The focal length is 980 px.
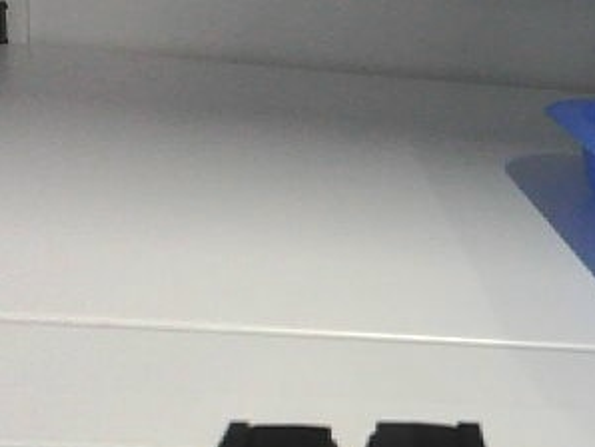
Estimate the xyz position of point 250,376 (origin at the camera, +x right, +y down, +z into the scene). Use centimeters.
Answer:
(-1.1, 3.6, 23.0)

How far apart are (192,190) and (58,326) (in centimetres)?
11.5

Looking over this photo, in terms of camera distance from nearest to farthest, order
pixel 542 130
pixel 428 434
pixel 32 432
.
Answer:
pixel 428 434
pixel 32 432
pixel 542 130

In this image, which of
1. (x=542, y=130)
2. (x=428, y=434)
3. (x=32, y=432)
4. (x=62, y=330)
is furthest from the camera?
(x=542, y=130)

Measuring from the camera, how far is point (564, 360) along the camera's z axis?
24.9 cm

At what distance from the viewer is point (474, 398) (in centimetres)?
22.8

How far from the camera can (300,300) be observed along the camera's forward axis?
27.1 cm

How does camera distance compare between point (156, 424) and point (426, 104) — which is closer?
point (156, 424)

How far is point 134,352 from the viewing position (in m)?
0.236

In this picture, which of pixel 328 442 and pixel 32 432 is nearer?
pixel 328 442

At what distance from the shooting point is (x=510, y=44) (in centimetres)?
59.0

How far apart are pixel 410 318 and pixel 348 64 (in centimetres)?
34.7

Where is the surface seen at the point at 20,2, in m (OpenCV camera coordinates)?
(-0.156, -0.125, 0.574)

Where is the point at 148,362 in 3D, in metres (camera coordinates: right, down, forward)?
(-0.035, 0.032, 0.232)

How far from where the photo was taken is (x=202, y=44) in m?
0.587

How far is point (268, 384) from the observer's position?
227 millimetres

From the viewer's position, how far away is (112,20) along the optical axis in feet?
1.904

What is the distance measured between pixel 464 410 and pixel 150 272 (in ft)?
0.337

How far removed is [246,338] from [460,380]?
54 mm

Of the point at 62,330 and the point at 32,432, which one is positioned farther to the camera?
the point at 62,330

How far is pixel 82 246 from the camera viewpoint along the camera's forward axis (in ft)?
0.976

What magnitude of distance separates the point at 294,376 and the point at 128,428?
0.043m

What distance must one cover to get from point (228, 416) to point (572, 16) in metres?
0.445
